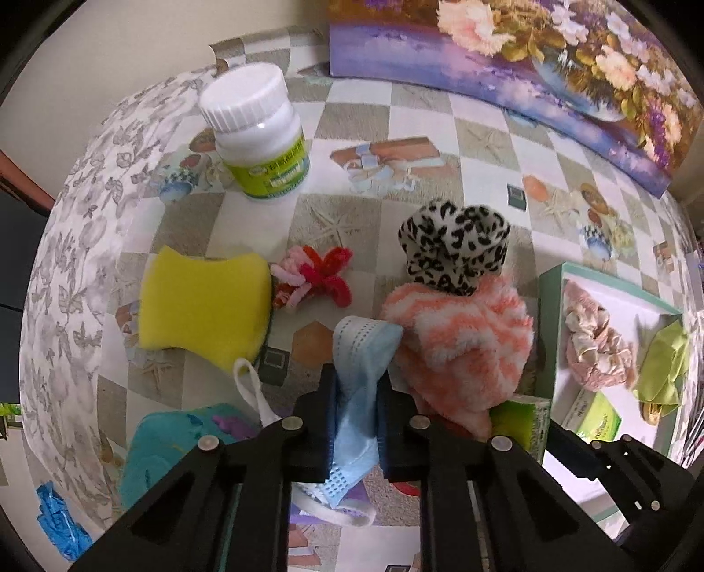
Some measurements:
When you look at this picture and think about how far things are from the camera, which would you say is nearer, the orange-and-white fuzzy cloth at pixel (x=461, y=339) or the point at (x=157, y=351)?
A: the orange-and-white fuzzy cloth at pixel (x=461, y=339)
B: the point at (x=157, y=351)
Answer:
A
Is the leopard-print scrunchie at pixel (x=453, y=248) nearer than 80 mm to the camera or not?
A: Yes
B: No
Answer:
B
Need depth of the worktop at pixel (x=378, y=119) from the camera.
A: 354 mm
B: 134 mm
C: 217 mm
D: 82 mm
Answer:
C
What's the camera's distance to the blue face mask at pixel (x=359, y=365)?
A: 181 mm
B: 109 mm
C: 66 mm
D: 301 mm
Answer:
B
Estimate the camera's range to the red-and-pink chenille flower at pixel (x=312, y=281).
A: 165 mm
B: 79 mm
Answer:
A
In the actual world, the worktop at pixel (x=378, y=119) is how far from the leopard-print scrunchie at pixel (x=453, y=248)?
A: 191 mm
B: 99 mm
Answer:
A
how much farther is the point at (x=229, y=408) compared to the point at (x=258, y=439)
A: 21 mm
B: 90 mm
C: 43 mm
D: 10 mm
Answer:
B
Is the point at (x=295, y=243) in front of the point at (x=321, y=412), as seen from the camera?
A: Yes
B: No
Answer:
B
